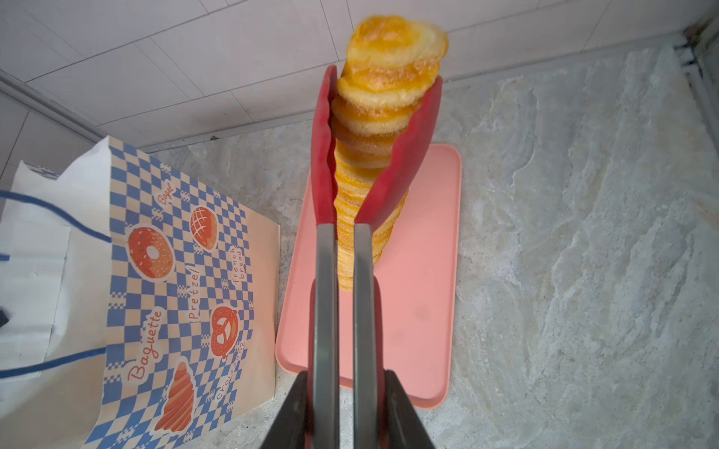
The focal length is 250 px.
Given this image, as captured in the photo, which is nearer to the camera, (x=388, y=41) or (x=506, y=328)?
(x=388, y=41)

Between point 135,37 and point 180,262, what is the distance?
40.8 cm

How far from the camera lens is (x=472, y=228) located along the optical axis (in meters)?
0.390

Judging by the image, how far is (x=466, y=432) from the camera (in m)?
0.331

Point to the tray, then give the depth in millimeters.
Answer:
(423, 252), 397 millimeters

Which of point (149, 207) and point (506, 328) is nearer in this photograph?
point (149, 207)

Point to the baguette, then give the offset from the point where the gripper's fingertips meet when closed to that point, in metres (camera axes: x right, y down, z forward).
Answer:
[378, 97], offset (0.014, -0.114, 0.026)

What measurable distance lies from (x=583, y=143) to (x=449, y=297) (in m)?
0.295

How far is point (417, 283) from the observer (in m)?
0.389

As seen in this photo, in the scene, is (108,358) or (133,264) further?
(133,264)

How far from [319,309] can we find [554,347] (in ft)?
1.264

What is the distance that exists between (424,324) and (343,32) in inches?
17.52

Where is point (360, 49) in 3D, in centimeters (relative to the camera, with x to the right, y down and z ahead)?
(0.6, -8.2, 11.7)

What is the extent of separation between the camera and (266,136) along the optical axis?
0.554 metres

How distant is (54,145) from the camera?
0.560 m

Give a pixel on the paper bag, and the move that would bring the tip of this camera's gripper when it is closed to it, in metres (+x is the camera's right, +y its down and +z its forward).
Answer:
(182, 272), offset (-0.174, -0.018, 0.169)

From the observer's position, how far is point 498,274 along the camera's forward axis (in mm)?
366

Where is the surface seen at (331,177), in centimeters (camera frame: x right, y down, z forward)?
(-0.8, -2.6, 11.6)

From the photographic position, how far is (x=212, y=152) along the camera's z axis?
1.924 feet

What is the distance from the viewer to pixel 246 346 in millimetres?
343
